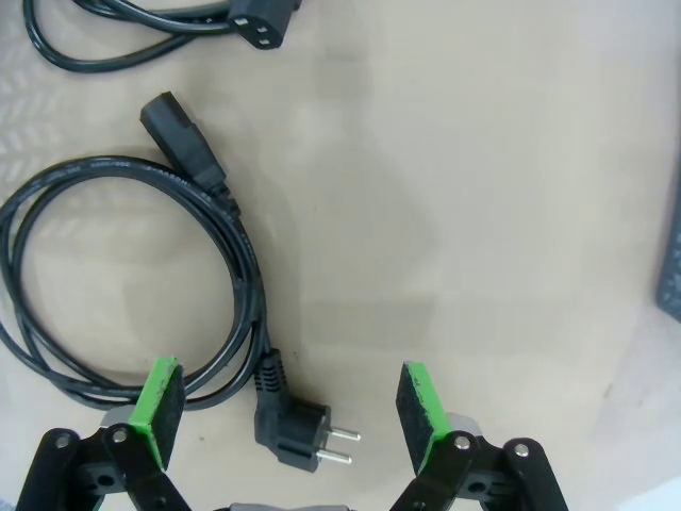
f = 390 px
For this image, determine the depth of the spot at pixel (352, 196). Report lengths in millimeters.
172 mm
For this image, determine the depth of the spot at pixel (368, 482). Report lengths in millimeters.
231 mm
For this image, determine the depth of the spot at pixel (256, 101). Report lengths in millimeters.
155 mm
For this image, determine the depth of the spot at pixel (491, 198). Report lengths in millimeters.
178 mm
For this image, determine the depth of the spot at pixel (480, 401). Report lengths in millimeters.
217 mm
